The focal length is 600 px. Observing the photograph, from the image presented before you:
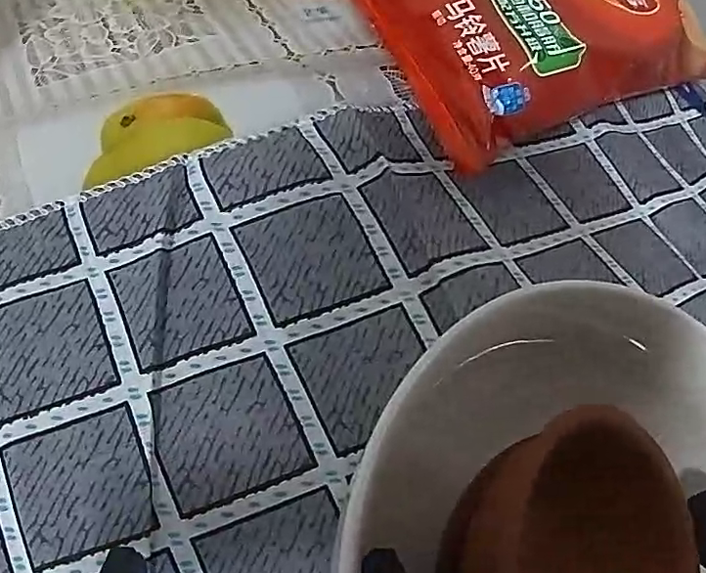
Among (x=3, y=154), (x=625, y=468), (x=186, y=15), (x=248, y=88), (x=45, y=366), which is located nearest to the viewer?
(x=625, y=468)

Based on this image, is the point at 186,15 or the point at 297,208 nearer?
the point at 297,208

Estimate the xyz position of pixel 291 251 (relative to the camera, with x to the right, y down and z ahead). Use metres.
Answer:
(-0.018, -0.010, 0.176)

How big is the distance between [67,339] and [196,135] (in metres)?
0.080

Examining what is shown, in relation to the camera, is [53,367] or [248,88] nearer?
[53,367]

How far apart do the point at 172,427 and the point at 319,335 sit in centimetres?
4.7

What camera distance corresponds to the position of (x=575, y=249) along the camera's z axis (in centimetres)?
20.5

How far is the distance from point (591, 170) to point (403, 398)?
17.8cm

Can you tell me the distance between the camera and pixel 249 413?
0.151 metres

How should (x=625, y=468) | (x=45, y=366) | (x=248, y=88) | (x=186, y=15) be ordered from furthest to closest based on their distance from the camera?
(x=186, y=15)
(x=248, y=88)
(x=45, y=366)
(x=625, y=468)

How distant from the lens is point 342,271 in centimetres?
17.7

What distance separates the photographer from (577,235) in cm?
21.0

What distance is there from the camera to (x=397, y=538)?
4.11 inches

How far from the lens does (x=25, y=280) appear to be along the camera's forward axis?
0.154 meters

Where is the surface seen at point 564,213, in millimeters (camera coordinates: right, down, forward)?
(79, -30, 216)

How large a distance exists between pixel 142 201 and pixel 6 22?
0.141 m

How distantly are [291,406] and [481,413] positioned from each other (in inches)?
2.15

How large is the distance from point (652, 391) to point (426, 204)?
92mm

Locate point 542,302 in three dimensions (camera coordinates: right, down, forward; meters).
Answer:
(0.039, 0.002, 0.122)

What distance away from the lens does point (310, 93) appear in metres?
0.211

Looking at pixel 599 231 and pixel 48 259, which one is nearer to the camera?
pixel 48 259

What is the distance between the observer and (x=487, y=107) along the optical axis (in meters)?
0.188

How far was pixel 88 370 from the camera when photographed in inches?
5.76
